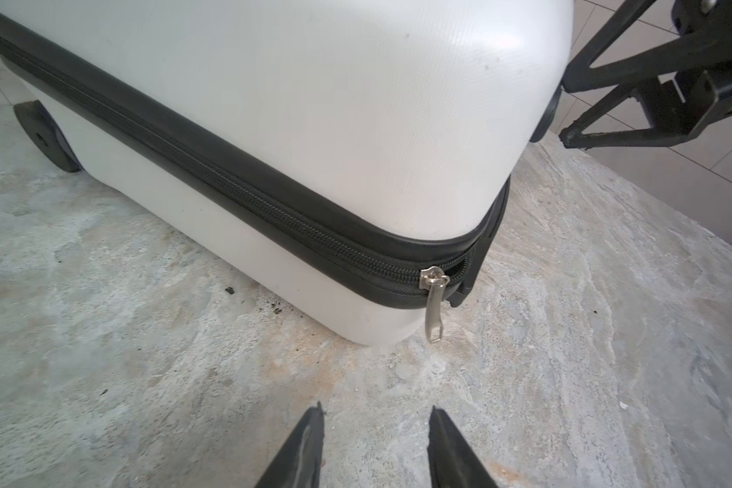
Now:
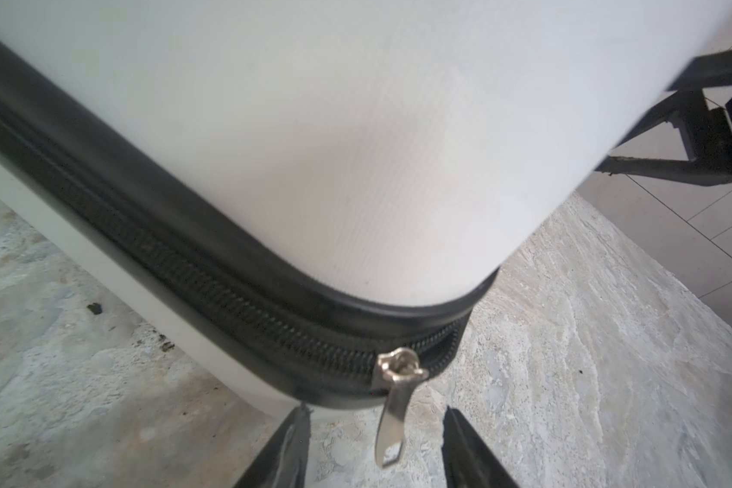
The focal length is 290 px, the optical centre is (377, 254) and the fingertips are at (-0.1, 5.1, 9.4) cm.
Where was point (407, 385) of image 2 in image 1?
[438, 284]
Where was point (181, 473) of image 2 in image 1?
[302, 383]
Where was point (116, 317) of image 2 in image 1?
[243, 295]
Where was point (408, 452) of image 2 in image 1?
[450, 371]
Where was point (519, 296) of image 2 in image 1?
[536, 257]
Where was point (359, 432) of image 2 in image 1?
[413, 359]
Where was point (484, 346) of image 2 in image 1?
[506, 297]
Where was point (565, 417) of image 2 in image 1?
[580, 346]
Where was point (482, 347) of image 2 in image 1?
[505, 298]
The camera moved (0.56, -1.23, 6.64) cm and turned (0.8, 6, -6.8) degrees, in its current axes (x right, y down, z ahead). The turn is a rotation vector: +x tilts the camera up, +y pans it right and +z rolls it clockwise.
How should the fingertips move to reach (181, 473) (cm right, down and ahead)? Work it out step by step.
In image 1: (302, 383)
Lens distortion: small
With the camera's turn undone = (302, 383) rotated by (-0.8, -6, 6.8) degrees = (252, 381)
Shift in y = 381 − 473 = -92 px
Pixels from centre = 381 − 254 = 127 px
Depth = (focal length × move down − pixels from centre × move ahead) / shift = (290 × (-1.23) − 127 × 6.64) / (-92) = (-356.7 − 843.28) / (-92) = -1199.98 / (-92) = 13.0 cm
Right of the camera ≈ -8.8 cm
Down from the camera ≈ 9.2 cm
Offset = (right, down, depth) − fingertips = (-8.8, 9.2, 13.0) − (-0.1, 5.1, 9.4) = (-8.7, 4.1, 3.6) cm
Between the fingers? no
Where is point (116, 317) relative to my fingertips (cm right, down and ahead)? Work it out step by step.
In image 1: (243, 295)
Lens distortion: small
With the camera's turn undone = (243, 295) rotated by (-0.8, -6, 6.8) degrees = (199, 283)
Shift in x = 199 − 116 = 83 px
Pixels from centre = 199 − 377 = -178 px
Depth = (focal length × move right − pixels from centre × move ahead) / shift = (290 × 0.56 − (-178) × 6.64) / 83 = (162.4 − (-1181.92)) / 83 = 1344.32 / 83 = 16.2 cm
Right of the camera ≈ -14.6 cm
Down from the camera ≈ 3.2 cm
Offset = (right, down, depth) − fingertips = (-14.6, 3.2, 16.2) − (-0.1, 5.1, 9.4) = (-14.5, -1.9, 6.8) cm
Between the fingers? no
